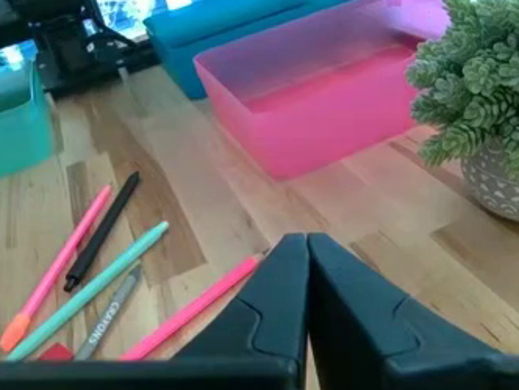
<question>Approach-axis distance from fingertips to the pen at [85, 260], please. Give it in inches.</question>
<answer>9.1 in.</answer>
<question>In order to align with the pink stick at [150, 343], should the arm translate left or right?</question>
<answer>Left.</answer>
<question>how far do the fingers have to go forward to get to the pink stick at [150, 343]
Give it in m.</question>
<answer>0.147 m.</answer>
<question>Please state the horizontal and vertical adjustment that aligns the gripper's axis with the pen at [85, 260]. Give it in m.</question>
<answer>Left by 0.144 m; down by 0.142 m.</answer>
